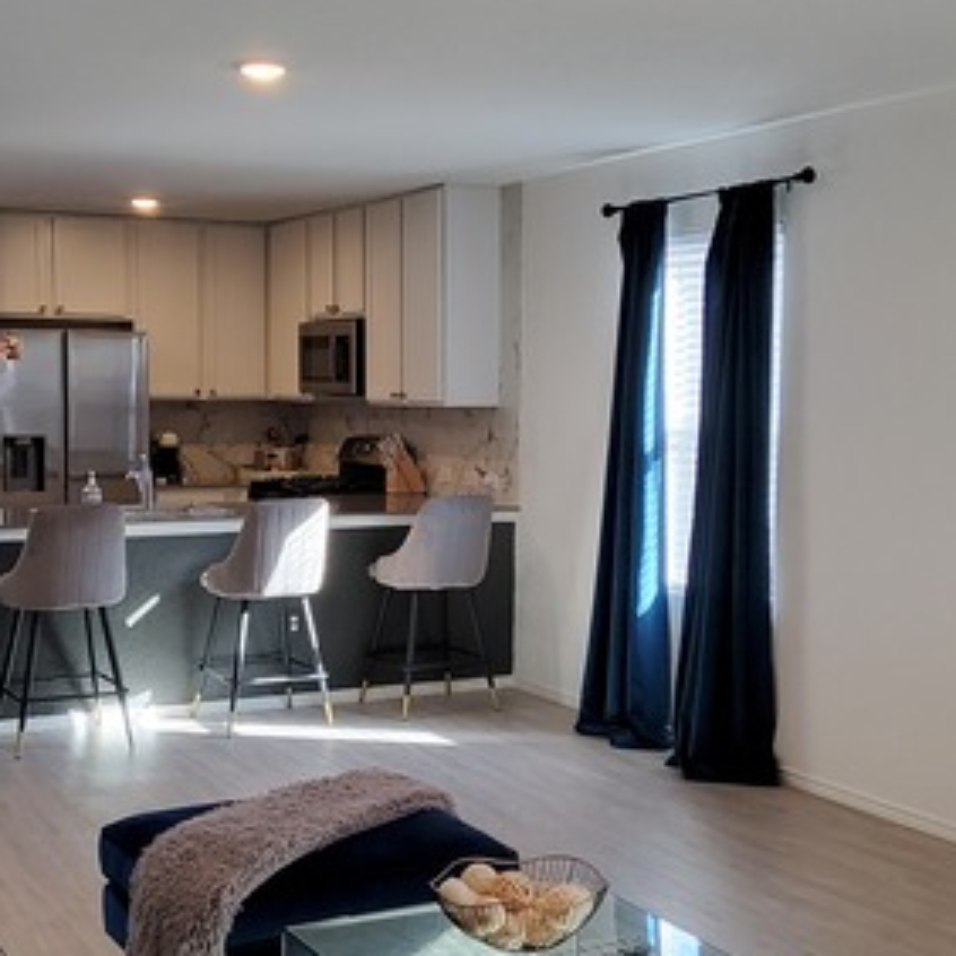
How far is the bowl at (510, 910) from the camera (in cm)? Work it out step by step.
Endpoints: (436, 899), (606, 893)
Actual span ≈ 31.9 cm
Span in pixels = sqrt((606 - 436)^2 + (899 - 893)^2) = 170 px
Focal length ≈ 1630 px
Distance = focal length * actual span / span in pixels = 1630 * 31.9 / 170 = 305.9 cm
